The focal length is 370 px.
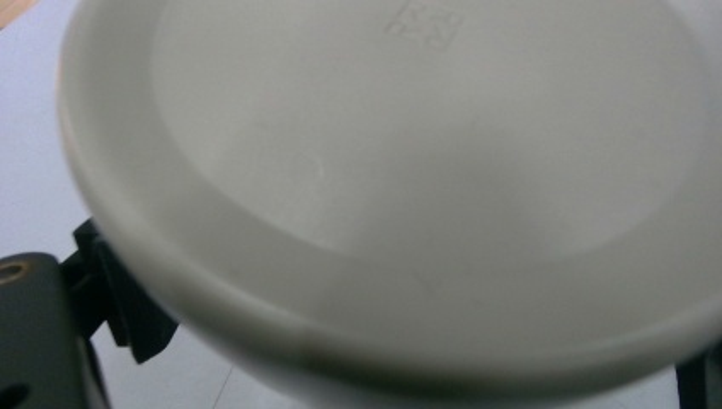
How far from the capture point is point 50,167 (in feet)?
0.77

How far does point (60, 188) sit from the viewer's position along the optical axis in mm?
227

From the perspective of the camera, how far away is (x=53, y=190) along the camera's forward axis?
0.23 metres

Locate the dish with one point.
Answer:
(409, 171)

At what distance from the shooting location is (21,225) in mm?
213

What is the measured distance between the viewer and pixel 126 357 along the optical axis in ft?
0.58
